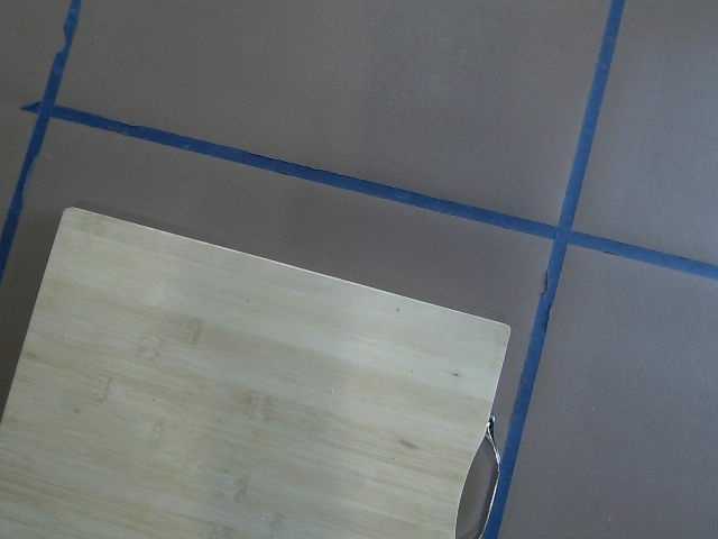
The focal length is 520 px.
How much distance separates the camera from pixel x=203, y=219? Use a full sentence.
Pixel x=203, y=219 lies at roughly 39.2cm from the camera.

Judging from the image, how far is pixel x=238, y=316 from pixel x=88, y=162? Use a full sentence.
The straight-line distance between pixel x=238, y=316 and pixel x=88, y=162 is 16.8cm.

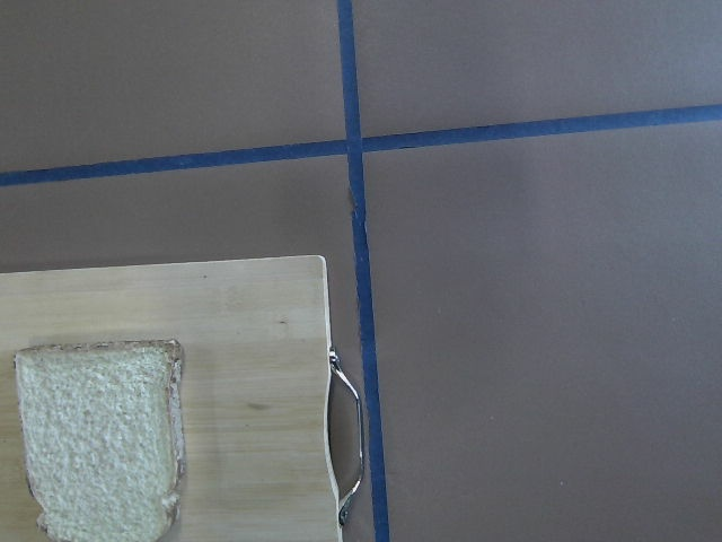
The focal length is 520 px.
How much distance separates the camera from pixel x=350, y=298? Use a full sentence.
Pixel x=350, y=298 lies at roughly 36.1cm from the camera.

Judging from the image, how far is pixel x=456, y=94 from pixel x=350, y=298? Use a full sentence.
The straight-line distance between pixel x=456, y=94 and pixel x=350, y=298 is 15.9cm.

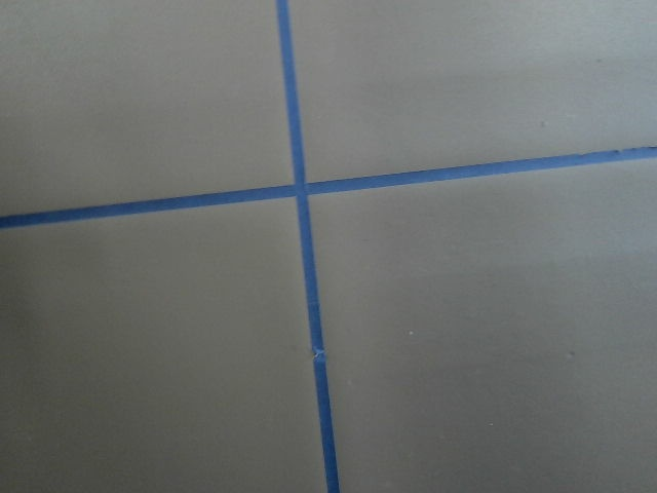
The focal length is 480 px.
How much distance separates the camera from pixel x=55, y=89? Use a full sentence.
Pixel x=55, y=89 lies at roughly 38.5cm from the camera.

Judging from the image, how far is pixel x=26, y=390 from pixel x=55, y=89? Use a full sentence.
The straight-line distance between pixel x=26, y=390 and pixel x=55, y=89 is 24.4cm.

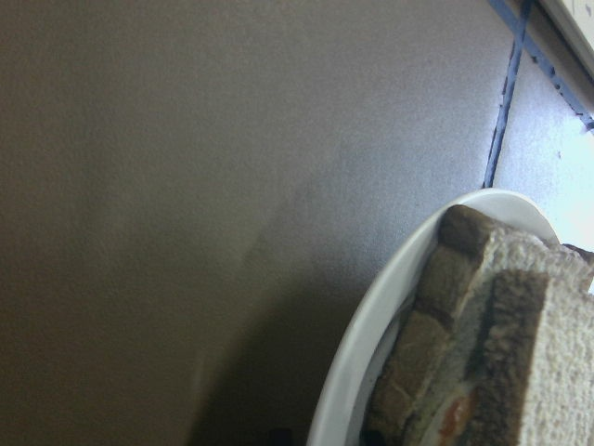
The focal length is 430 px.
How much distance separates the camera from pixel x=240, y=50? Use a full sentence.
Pixel x=240, y=50 lies at roughly 13.4cm from the camera.

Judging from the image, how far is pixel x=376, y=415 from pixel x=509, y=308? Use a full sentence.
The straight-line distance between pixel x=376, y=415 and pixel x=509, y=308 is 5.6cm.

